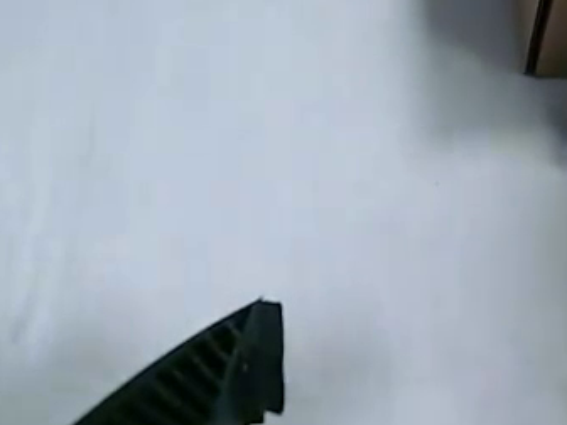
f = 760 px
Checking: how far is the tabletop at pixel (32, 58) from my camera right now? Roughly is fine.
Maybe 26 cm.
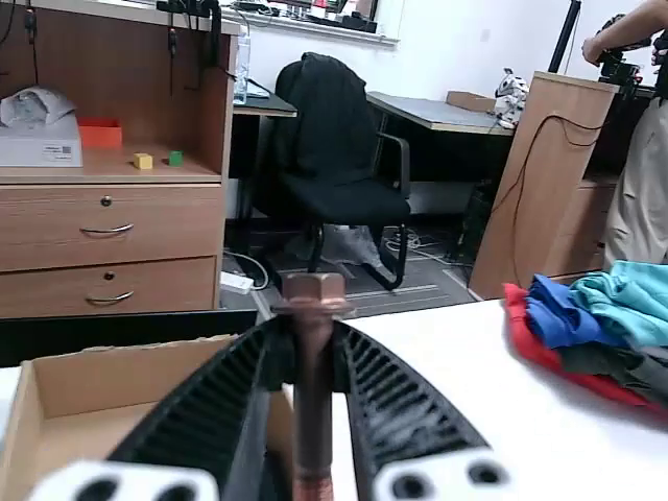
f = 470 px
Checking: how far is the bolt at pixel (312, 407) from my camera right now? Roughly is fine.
Maybe 13 cm.
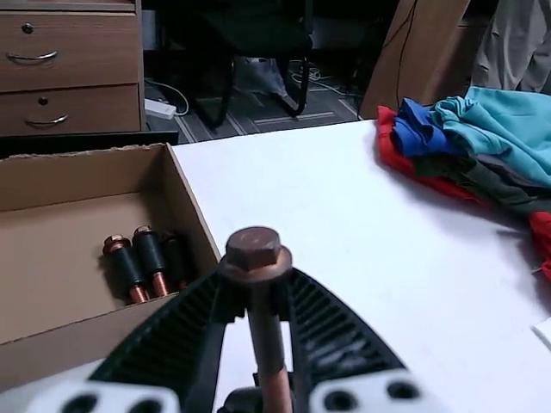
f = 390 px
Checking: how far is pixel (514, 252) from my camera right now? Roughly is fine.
Maybe 40 cm.
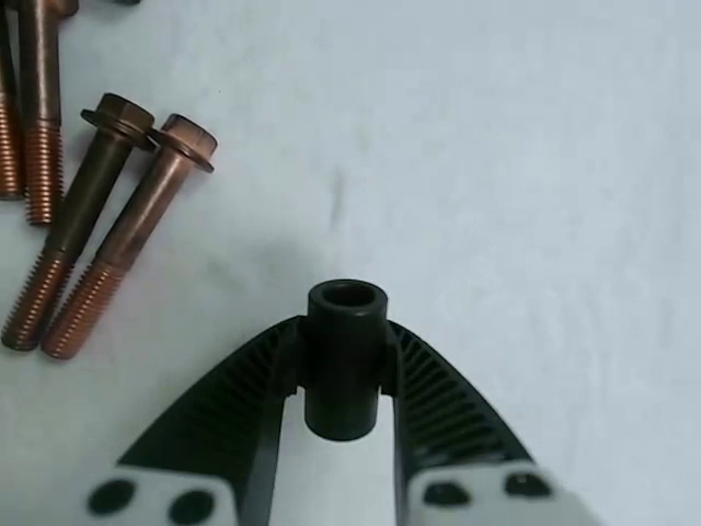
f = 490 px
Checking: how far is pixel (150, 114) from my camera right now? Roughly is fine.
Maybe 14 cm.
